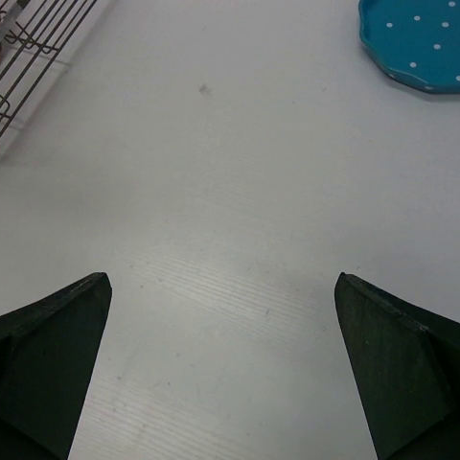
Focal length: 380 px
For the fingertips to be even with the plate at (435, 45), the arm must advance 35.3 centimetres.
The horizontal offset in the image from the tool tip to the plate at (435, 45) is 24.1 centimetres to the right.
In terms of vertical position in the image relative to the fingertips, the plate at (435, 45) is further up.
